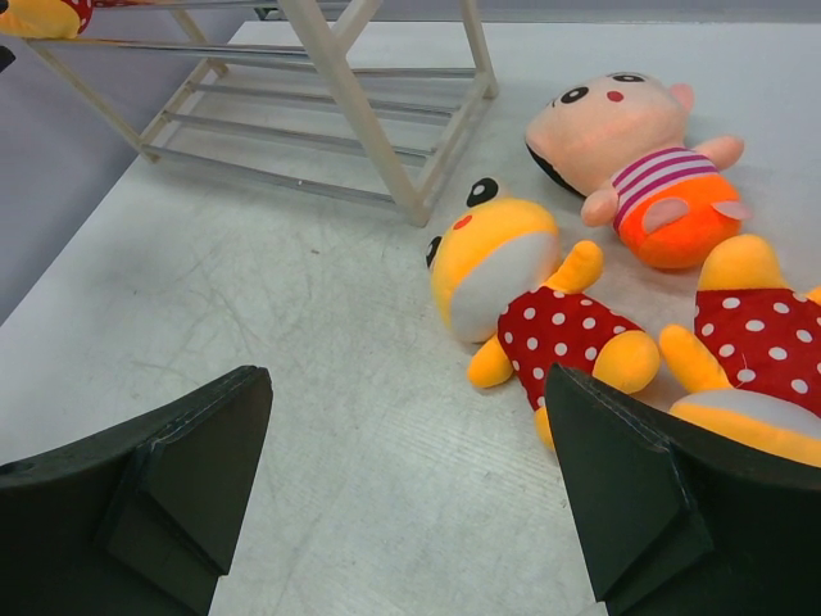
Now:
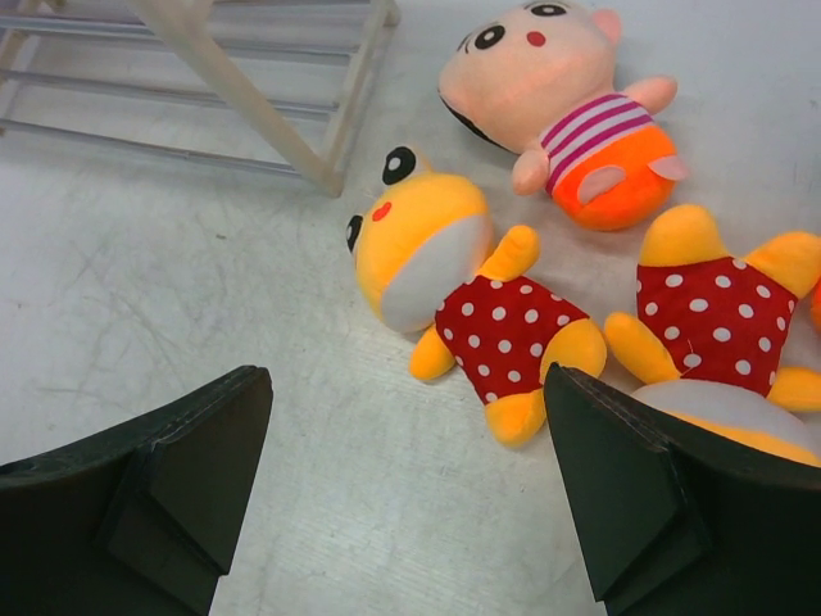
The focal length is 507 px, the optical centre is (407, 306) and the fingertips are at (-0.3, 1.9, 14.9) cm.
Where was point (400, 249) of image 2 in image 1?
[474, 251]
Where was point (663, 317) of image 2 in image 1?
[719, 336]
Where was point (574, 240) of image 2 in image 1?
[638, 279]
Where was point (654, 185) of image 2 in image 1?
[717, 223]
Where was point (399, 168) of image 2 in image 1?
[482, 193]
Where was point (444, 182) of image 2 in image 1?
[520, 204]
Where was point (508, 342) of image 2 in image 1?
[565, 345]
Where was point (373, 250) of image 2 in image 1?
[451, 252]
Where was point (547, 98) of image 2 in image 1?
[621, 143]
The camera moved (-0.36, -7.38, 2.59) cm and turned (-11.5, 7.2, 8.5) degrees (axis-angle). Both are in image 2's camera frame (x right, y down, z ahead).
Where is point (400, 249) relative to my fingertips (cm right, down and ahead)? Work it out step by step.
Match in image 1: (474, 251)
Lens distortion: small
Without the rotation = (474, 251) rotated by (11.5, -7.2, -8.5) degrees = (395, 140)
Parallax in y = 140 - 249 = -109 px
Pixels from centre = 140 - 306 = -166 px
Depth = (focal length * move down - pixels from centre * move ahead) / parallax = (507 * (-7.38) - (-166) * 2.59) / (-109) = (-3741.66 - (-429.94)) / (-109) = -3311.72 / (-109) = 30.4 cm
Right of the camera = (x - centre x) * depth / focal length = (400 - 407) * 30.4 / 507 = -0.4 cm
Down from the camera = (y - centre y) * depth / focal length = (249 - 306) * 30.4 / 507 = -3.4 cm
Offset = (right, down, depth) - fingertips = (-0.4, -3.4, 30.4) - (-0.3, 1.9, 14.9) = (-0.1, -5.3, 15.5) cm
Is that point where the fingertips would close? no
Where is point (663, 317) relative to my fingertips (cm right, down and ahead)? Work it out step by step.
Match in image 1: (719, 336)
Lens distortion: small
Without the rotation = (719, 336) rotated by (11.5, -7.2, -8.5) degrees = (635, 195)
Parallax in y = 195 - 317 = -122 px
Pixels from centre = 195 - 306 = -111 px
Depth = (focal length * move down - pixels from centre * move ahead) / parallax = (507 * (-7.38) - (-111) * 2.59) / (-122) = (-3741.66 - (-287.49)) / (-122) = -3454.17 / (-122) = 28.3 cm
Right of the camera = (x - centre x) * depth / focal length = (663 - 407) * 28.3 / 507 = 14.3 cm
Down from the camera = (y - centre y) * depth / focal length = (317 - 306) * 28.3 / 507 = 0.6 cm
Offset = (right, down, depth) - fingertips = (14.3, 0.6, 28.3) - (-0.3, 1.9, 14.9) = (14.6, -1.3, 13.4) cm
Is that point where the fingertips would close? no
